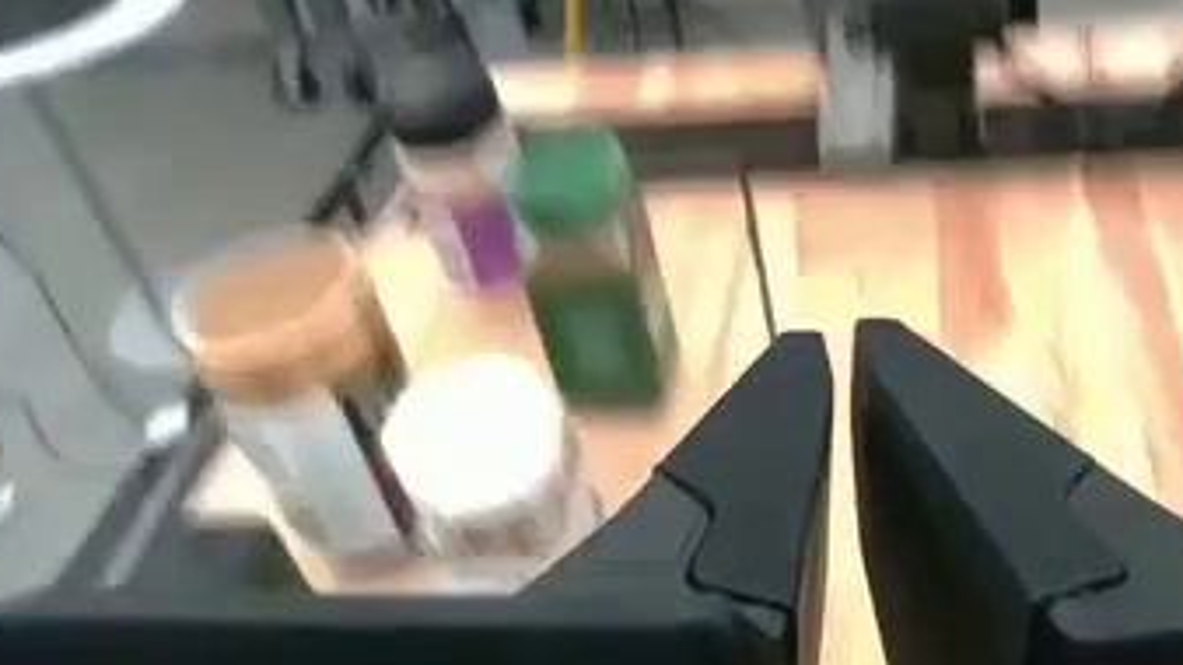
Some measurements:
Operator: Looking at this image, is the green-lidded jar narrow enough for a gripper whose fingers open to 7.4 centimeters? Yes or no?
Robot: Yes
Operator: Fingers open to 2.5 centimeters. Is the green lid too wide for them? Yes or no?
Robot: Yes
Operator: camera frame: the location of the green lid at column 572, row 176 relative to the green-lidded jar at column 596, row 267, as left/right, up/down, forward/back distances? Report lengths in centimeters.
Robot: 0.8 centimeters left, 3.2 centimeters up and 0.4 centimeters back
